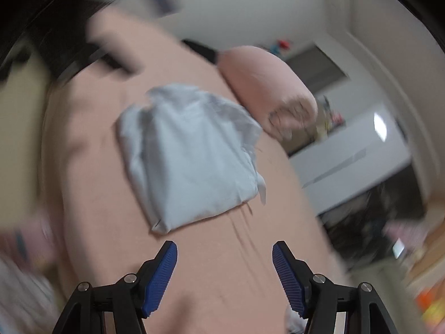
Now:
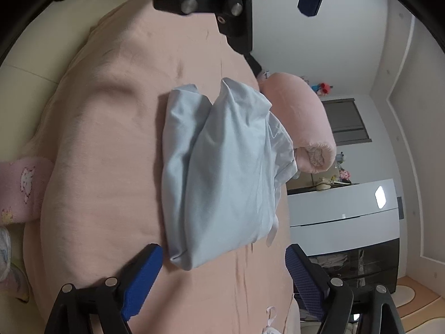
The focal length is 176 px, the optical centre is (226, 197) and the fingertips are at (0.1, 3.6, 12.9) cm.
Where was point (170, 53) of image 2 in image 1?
[111, 90]
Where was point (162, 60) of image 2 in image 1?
[105, 99]
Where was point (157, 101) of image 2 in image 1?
[111, 129]
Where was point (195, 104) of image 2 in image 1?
[138, 116]
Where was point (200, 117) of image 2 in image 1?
[145, 123]
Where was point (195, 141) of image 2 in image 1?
[145, 141]
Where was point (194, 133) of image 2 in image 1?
[143, 136]
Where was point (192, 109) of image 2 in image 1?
[136, 121]
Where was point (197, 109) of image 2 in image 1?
[141, 119]
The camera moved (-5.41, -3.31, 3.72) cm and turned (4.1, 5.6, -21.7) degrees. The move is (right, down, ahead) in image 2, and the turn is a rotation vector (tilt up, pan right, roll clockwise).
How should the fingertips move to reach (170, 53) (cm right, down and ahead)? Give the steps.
Match in image 1: (111, 90)
Lens distortion: too large to triangulate
Depth by eye ≈ 15.5 cm
Right of the camera ≈ -6.9 cm
Down from the camera ≈ -18.0 cm
Offset = (right, down, depth) - fingertips = (-6.9, -18.0, 15.5) - (0.1, 3.6, 12.9) = (-7.0, -21.6, 2.6) cm
Would closing now pinch that exact spot? no
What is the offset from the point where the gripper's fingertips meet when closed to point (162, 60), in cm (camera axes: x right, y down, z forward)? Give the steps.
Match in image 1: (105, 99)
Lens distortion: too large to triangulate
Depth by eye ≈ 14.1 cm
Right of the camera ≈ -7.1 cm
Down from the camera ≈ -15.2 cm
Offset = (right, down, depth) - fingertips = (-7.1, -15.2, 14.1) - (0.1, 3.6, 12.9) = (-7.2, -18.8, 1.2) cm
Would closing now pinch that exact spot? no
